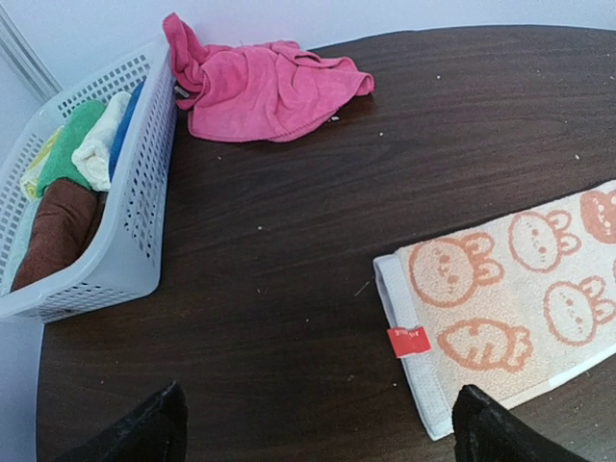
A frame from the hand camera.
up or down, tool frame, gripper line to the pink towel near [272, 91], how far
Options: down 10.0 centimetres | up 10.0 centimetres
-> up 10.0 centimetres
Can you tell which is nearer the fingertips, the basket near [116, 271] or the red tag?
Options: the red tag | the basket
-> the red tag
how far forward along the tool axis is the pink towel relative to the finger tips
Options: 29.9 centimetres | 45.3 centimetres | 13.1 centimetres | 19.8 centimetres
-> 29.9 centimetres
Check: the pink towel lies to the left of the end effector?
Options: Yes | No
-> Yes
